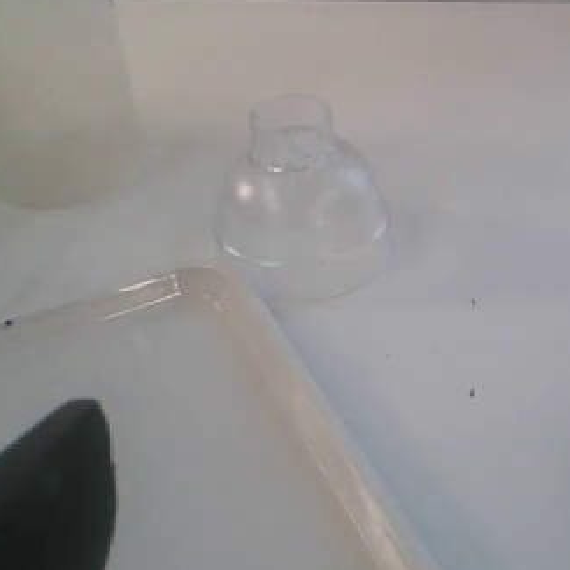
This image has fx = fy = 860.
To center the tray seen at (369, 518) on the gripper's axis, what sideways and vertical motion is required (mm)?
10 millimeters to the right / 112 millimeters down.
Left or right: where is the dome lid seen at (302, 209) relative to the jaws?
Left.
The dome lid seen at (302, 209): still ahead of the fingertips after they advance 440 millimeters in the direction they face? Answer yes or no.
No.
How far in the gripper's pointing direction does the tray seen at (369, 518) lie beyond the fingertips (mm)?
146 millimeters.
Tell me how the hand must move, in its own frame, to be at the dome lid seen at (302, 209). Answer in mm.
16 millimeters to the left / 40 millimeters down / 275 millimeters forward.
